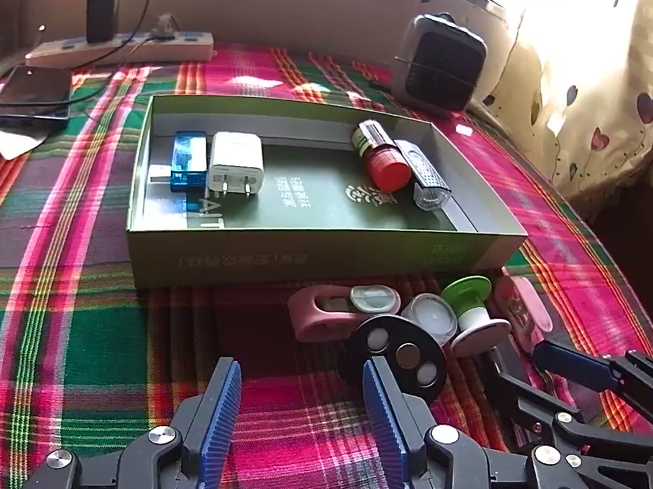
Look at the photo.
Would a ruler show the white charger at 237,170 as wider than 2 cm? Yes or no? -> Yes
How far would I have to move to get from the small heater at 439,61 to the power strip at 189,45 in a straight line (cm)? Tell me briefly. -> Looks like 31.4 cm.
